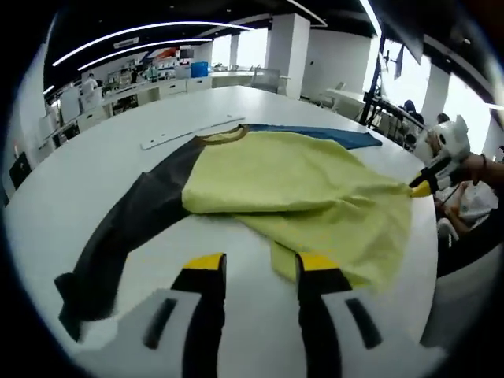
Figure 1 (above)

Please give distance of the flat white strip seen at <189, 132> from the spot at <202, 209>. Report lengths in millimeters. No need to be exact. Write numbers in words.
two hundred fifty-eight millimetres
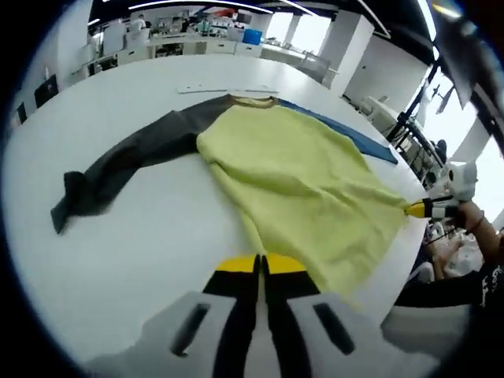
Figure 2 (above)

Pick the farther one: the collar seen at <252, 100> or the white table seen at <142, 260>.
the collar
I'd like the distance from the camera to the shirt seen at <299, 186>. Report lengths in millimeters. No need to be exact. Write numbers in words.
two hundred two millimetres
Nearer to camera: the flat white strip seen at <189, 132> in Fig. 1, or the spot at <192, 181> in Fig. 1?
the spot at <192, 181> in Fig. 1
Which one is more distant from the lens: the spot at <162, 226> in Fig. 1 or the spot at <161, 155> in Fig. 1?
the spot at <161, 155> in Fig. 1
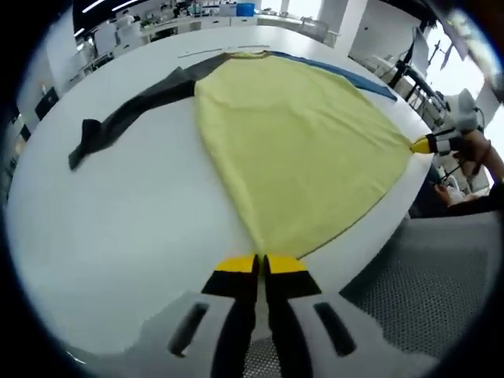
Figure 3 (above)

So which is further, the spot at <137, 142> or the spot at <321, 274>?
the spot at <137, 142>
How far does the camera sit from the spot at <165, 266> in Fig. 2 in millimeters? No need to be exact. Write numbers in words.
one hundred twenty-two millimetres
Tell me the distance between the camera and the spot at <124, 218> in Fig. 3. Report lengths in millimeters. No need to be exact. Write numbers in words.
one hundred twenty-three millimetres
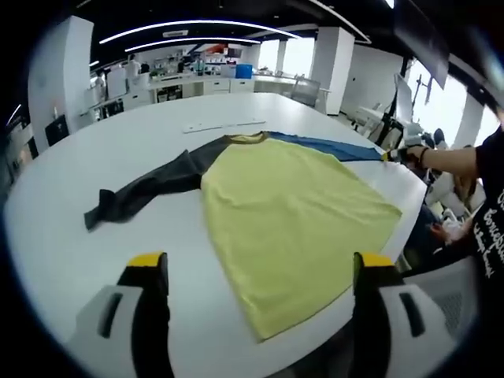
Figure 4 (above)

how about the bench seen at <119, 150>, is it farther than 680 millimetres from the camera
no
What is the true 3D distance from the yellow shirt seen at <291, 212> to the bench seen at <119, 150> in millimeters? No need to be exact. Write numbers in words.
five hundred thirty-six millimetres
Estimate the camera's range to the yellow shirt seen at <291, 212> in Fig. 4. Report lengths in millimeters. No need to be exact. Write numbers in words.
two hundred sixty-two millimetres
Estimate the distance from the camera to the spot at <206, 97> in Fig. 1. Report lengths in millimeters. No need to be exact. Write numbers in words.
six hundred seventy-five millimetres
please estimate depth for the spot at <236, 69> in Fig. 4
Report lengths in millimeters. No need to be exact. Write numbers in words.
two thousand one hundred seventy-one millimetres
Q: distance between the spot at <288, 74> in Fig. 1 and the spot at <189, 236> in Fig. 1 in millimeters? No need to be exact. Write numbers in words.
four thousand three hundred eleven millimetres
